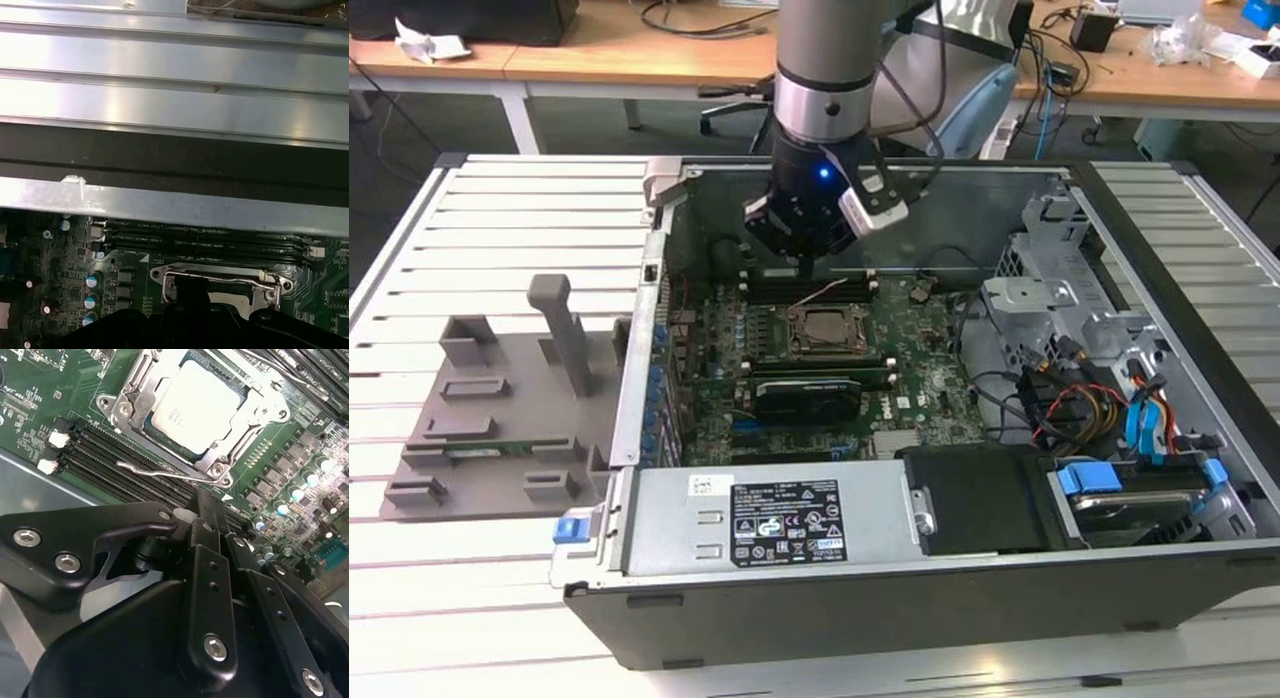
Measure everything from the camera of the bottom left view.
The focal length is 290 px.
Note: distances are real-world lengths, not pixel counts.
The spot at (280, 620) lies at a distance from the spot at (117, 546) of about 0.055 meters.
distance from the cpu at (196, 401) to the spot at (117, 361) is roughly 0.050 meters
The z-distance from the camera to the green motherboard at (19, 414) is 0.183 meters.
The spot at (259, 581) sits 0.095 meters from the camera.
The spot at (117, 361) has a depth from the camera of 0.165 meters.
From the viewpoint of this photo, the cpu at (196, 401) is 0.167 meters away.
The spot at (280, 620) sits 0.079 meters from the camera.
